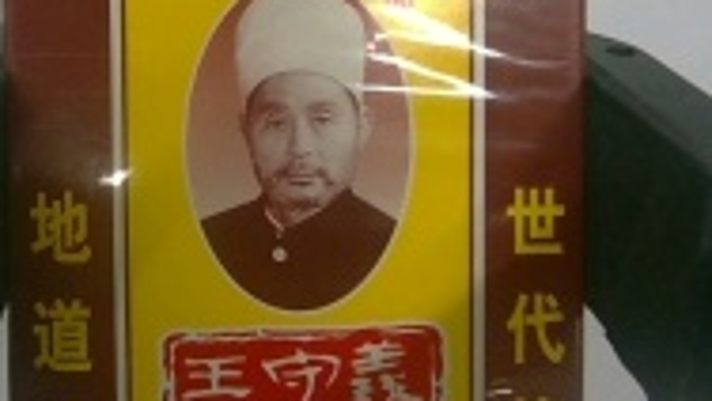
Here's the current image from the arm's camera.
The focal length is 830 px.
Give the 3D distance separating the spot at (278,119) and the spot at (463,274). Report lengths in millimetres. 27
What distance is the small box near (293,221) from the camera at (millimetres)? 92
How far is the spot at (164,104) from where the picture was taken (millimetres)? 89
